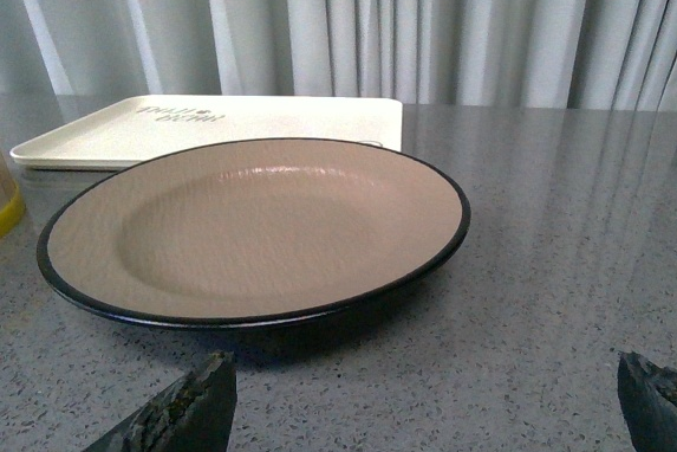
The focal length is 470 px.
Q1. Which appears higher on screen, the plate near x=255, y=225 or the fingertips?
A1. the plate near x=255, y=225

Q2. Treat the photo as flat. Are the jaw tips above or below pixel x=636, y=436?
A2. above

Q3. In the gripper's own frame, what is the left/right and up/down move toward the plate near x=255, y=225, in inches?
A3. 3.5 inches to the left; 2.5 inches down

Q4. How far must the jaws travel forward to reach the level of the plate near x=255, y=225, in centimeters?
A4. 20.0 centimeters

